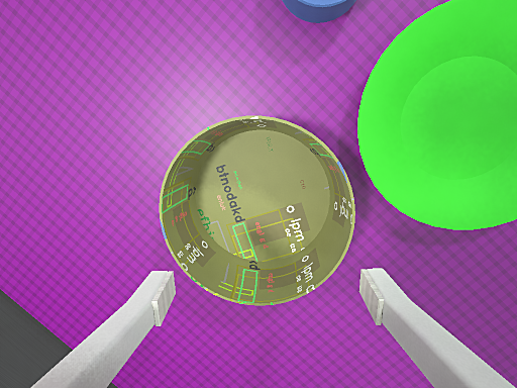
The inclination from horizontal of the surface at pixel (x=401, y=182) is 27°.
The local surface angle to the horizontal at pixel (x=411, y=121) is 0°.
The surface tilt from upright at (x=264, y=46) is 90°.
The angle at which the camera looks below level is 76°.
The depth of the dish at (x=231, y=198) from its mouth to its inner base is 4.9cm.
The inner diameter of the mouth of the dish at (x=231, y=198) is 11.8cm.
